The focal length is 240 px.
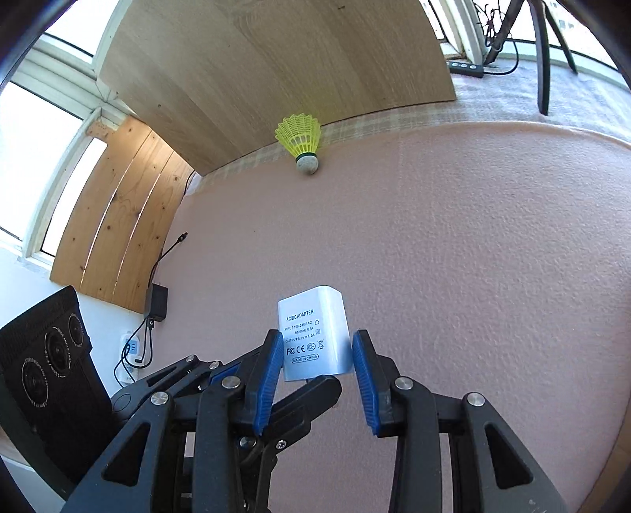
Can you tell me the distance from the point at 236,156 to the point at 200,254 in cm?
19.5

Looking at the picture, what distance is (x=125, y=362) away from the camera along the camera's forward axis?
16.47 inches

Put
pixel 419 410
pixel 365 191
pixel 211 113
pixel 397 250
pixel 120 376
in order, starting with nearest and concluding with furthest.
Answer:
pixel 419 410 < pixel 397 250 < pixel 365 191 < pixel 211 113 < pixel 120 376

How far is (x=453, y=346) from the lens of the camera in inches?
5.78

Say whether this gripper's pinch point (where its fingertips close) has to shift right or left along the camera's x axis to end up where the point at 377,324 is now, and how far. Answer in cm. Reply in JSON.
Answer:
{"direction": "right", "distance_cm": 4.7}

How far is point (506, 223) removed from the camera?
14.6 cm

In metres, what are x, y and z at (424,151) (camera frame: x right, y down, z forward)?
(0.107, -0.121, 0.204)

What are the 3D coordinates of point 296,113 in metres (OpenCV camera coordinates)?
(-0.028, -0.224, 0.289)

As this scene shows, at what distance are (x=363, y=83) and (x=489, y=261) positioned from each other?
0.24m

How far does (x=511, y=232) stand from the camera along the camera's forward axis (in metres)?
0.14

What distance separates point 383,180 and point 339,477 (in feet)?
0.92

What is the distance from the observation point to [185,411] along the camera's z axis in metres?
0.06

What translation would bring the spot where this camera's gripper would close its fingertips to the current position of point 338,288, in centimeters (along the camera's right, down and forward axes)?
(1.9, -2.3, 8.7)

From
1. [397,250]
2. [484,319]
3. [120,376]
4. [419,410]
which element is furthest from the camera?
[120,376]

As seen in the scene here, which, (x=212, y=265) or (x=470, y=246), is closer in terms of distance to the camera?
(x=470, y=246)

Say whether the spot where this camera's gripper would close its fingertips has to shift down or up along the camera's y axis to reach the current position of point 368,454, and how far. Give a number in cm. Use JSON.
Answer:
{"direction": "down", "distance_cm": 10.7}

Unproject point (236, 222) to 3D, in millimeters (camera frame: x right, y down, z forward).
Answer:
(-119, -76, 345)

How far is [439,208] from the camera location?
0.18 m

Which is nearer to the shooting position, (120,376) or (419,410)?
(419,410)

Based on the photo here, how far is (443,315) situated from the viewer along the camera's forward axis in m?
0.16

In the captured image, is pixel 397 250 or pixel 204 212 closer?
pixel 397 250

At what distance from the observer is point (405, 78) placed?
193 millimetres

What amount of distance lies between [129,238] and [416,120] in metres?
0.60

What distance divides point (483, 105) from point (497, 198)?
0.456 feet

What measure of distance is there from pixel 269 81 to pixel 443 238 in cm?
28.7

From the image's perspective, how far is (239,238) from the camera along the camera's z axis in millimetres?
330

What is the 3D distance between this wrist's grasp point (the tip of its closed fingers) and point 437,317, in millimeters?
92
